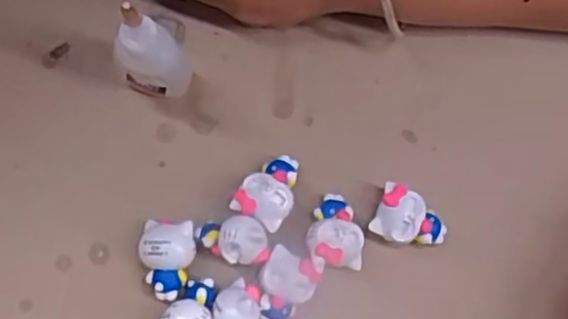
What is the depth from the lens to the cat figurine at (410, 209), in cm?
33.5
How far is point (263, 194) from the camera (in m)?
0.33
